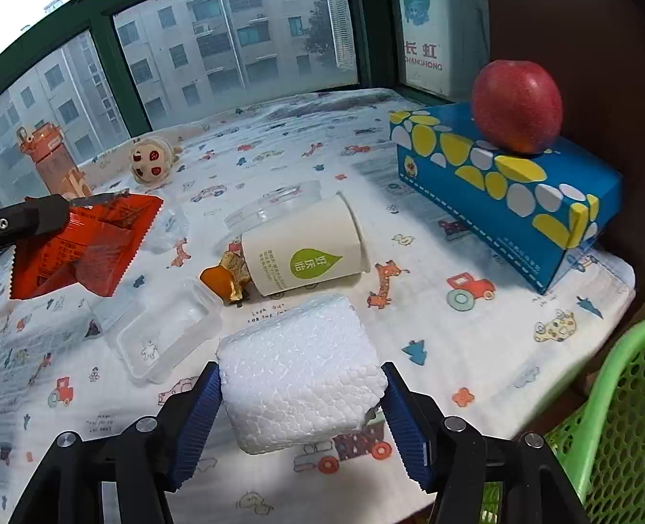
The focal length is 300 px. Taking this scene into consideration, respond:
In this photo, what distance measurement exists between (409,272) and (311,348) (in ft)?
0.478

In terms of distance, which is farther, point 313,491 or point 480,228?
point 480,228

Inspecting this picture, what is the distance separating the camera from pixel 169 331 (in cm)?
22.0

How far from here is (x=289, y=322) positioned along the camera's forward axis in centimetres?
11.8

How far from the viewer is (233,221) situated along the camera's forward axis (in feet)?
1.052

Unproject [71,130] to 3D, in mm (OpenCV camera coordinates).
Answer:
(-599, -351, 472)

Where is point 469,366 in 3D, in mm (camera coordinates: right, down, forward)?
(95, 64, 163)

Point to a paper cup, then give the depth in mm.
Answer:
(304, 255), 198 mm

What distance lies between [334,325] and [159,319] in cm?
19.1

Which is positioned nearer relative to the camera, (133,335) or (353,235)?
(353,235)

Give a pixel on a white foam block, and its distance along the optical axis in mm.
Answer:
(299, 374), 101 mm

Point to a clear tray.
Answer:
(165, 336)

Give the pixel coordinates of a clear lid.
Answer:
(273, 204)

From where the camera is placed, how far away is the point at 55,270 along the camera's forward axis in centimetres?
11.0

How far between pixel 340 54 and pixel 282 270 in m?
0.720

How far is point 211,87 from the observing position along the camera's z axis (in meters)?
0.584

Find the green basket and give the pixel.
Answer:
(624,422)

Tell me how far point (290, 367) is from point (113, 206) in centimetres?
13.6

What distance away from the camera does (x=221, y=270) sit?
23.1 centimetres

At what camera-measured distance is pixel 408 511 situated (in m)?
0.107

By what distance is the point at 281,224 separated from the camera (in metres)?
0.210
